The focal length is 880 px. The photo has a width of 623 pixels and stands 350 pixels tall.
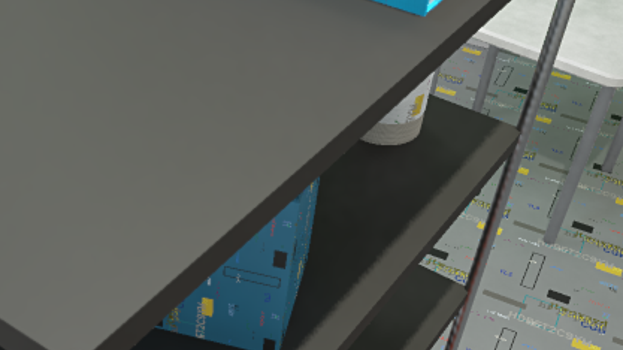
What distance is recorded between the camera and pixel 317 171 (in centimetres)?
28.6

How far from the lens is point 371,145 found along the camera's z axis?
0.53 meters

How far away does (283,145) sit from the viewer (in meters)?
0.28

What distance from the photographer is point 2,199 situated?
24.4 cm

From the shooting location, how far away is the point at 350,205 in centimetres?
48.0

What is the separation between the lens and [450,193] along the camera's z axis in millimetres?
499
